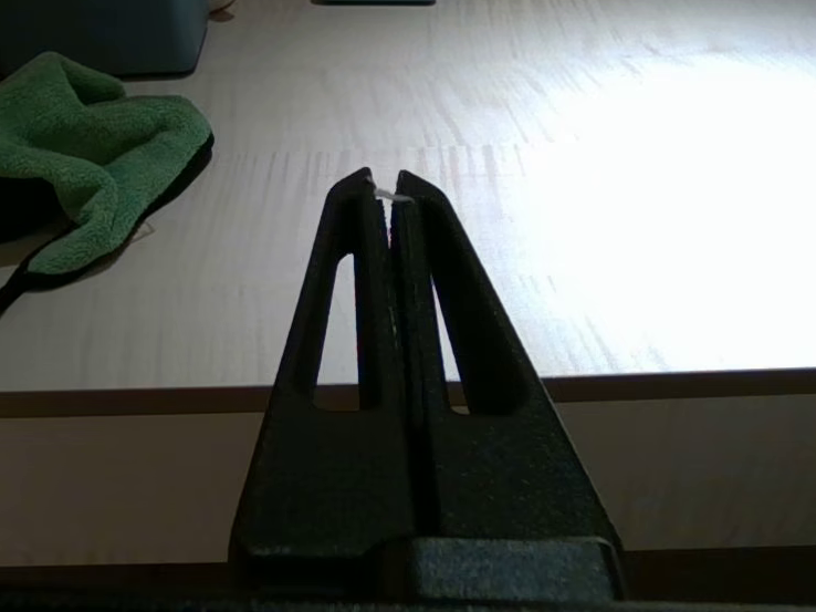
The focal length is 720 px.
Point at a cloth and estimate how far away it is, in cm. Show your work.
Location: (62, 147)
Edges: (4, 80), (118, 250)
Size in pixels = sqrt((118 - 4)^2 + (250 - 80)^2) = 205 px
True size ≈ 12.1 cm
Distance = focal length * true size / size in pixels = 720 * 12.1 / 205 = 42.5 cm
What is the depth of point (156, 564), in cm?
44.0
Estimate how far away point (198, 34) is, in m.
0.597
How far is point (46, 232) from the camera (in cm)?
43.4
